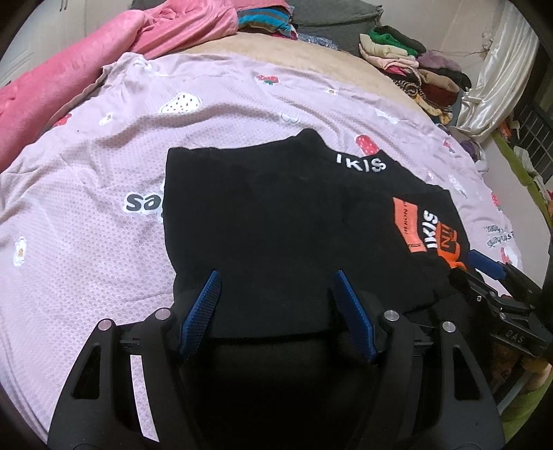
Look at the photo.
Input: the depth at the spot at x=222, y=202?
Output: 0.166 meters.
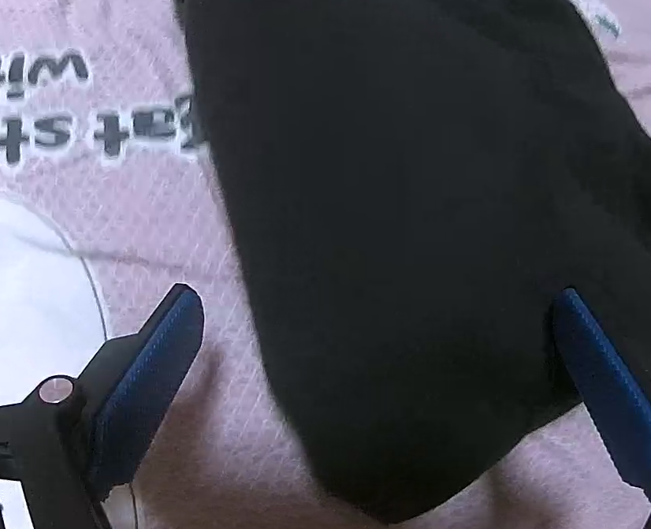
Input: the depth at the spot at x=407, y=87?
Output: 0.147 meters.
